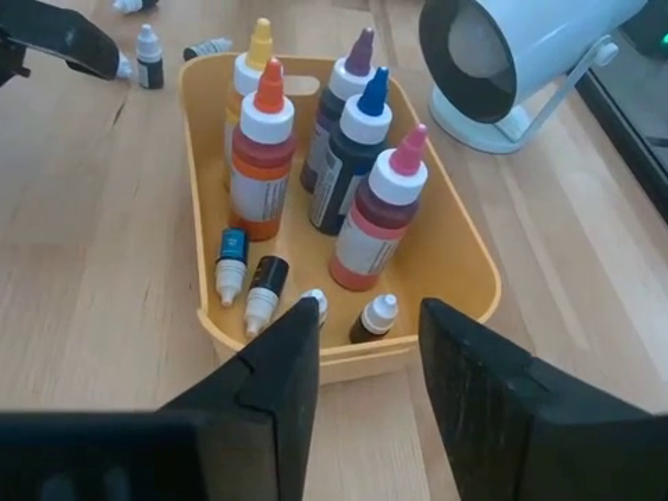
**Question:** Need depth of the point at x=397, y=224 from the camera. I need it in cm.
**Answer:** 24.4 cm.

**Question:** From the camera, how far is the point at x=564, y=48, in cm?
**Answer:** 33.1 cm.

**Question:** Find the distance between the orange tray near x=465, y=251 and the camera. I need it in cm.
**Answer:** 24.4 cm.

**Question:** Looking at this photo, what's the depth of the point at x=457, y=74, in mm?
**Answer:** 384 mm.

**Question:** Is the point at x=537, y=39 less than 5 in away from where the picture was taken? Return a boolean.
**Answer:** False

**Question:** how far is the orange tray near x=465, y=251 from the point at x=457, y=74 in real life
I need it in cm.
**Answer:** 20.7 cm.

